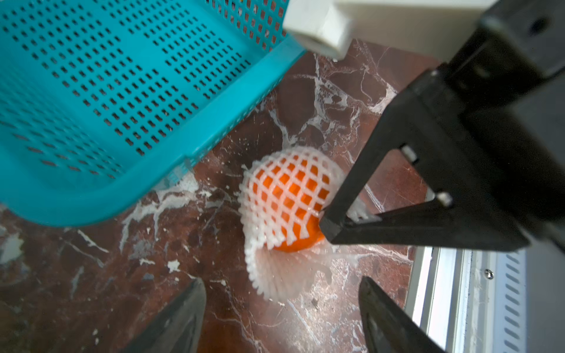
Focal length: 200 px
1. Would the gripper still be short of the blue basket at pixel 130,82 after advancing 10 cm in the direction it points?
Yes
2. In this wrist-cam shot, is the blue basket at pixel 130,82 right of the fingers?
No
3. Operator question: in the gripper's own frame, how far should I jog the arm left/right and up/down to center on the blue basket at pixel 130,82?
Left 16.6 cm, then up 7.5 cm
